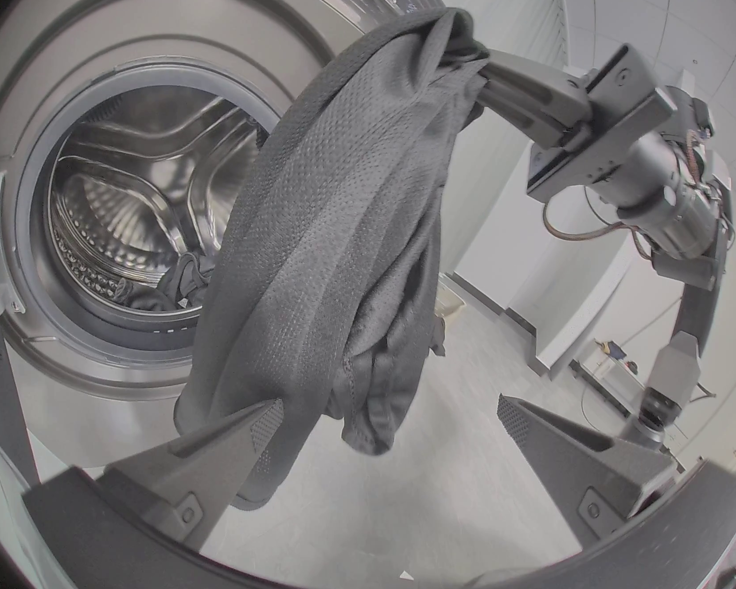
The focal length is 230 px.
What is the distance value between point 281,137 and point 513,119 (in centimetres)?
12.8

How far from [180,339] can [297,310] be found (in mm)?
289

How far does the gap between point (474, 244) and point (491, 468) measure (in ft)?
7.078

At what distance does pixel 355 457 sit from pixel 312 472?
12.6 centimetres

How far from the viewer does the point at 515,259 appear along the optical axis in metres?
2.084

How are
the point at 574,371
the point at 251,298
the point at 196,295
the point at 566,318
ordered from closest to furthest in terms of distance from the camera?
the point at 251,298 → the point at 196,295 → the point at 566,318 → the point at 574,371

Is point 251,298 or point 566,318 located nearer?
point 251,298

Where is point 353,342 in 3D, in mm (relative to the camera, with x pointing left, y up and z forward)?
(8, -25, 121)

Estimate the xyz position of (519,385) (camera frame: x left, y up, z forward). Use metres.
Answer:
(-0.930, -0.577, 1.198)

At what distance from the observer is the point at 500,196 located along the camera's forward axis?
203.6 cm

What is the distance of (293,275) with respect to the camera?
90 millimetres

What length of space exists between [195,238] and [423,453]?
84.4cm

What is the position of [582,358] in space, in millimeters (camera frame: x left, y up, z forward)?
(-2048, -650, 1637)

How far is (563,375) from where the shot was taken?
1.629m

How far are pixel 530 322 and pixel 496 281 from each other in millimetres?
637

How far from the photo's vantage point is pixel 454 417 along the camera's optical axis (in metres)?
0.802

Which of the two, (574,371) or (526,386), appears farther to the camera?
(574,371)

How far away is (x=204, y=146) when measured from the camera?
1.078 ft

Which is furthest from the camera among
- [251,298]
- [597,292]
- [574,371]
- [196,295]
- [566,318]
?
[574,371]

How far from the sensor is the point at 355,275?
0.333 feet

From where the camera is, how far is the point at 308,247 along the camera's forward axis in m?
0.088

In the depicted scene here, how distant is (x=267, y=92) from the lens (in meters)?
0.149

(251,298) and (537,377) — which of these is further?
(537,377)
